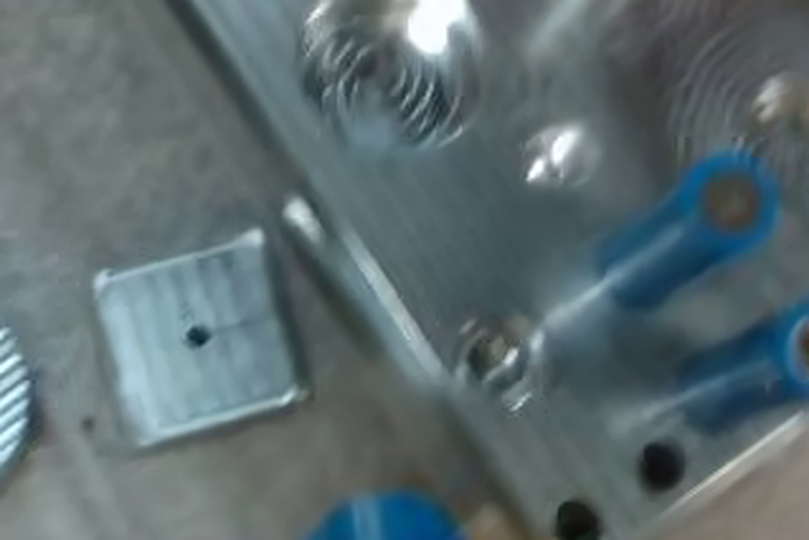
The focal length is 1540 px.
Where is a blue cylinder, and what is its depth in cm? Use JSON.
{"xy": [721, 211], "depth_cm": 28.2}
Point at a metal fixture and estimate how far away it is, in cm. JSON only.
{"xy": [199, 330], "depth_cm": 33.9}
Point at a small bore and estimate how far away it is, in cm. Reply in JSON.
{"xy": [660, 460], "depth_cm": 32.3}
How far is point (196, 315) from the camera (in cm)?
33.9
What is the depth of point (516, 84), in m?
0.327
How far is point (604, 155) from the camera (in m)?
0.329
